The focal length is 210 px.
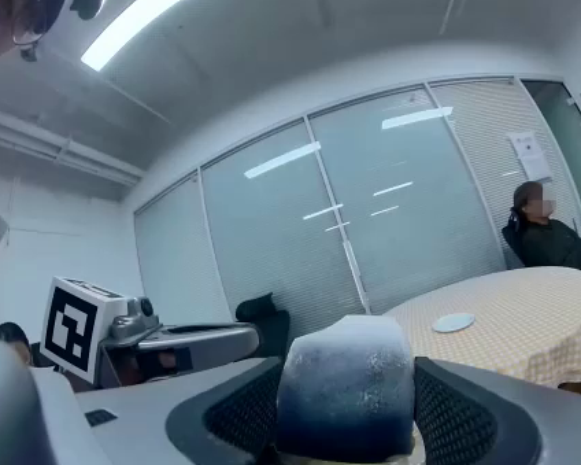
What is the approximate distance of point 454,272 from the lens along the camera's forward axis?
1.11m

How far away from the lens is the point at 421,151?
1.31 meters

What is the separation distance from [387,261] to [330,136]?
1064 mm

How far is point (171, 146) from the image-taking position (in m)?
2.17

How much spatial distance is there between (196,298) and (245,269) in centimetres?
58.2

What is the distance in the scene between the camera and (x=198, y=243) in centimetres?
185.4

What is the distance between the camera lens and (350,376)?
7.6 centimetres

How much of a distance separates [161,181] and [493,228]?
3050mm

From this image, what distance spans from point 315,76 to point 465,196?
5.468 feet

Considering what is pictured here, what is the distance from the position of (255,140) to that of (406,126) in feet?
4.09

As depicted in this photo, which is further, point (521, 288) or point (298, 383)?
point (521, 288)

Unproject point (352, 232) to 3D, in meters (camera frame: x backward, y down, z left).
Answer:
(-1.410, -0.005, -0.432)

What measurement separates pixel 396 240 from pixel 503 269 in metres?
0.86

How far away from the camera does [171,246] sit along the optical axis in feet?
6.46

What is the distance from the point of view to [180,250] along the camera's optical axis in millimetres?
1922

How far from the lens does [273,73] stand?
1882mm

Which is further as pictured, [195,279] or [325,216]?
[195,279]

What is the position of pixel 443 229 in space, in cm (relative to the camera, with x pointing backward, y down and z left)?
(-118.5, -4.4, -104.4)

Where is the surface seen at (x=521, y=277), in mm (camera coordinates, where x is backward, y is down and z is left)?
(-562, 181, -1041)

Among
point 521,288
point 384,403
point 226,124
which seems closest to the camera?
point 384,403

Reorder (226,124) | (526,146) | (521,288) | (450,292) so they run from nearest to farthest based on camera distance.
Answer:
(521,288) < (450,292) < (526,146) < (226,124)

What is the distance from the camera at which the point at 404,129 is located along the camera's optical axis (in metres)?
1.38

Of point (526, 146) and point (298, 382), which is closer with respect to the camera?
point (298, 382)
